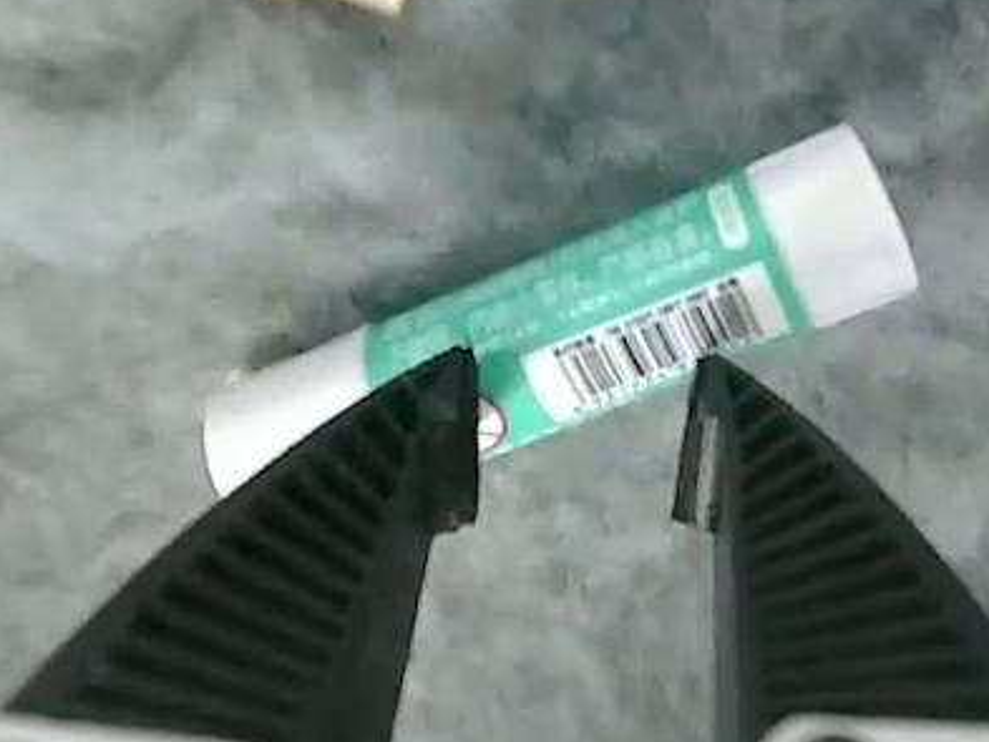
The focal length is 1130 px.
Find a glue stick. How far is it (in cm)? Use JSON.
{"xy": [592, 315], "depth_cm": 11.7}
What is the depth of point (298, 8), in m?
0.122
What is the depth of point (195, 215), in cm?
13.3
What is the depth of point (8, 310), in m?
0.139
